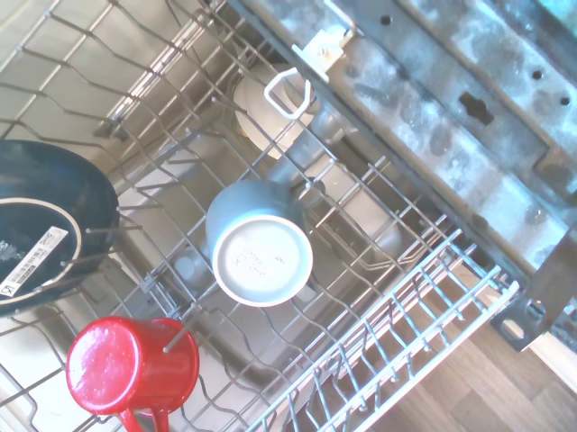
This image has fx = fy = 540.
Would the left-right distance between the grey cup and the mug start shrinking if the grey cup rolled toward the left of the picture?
Yes
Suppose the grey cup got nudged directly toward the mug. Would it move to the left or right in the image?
Left
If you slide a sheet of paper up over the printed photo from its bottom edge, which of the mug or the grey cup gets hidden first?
The mug
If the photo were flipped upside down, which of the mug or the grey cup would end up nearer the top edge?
The mug
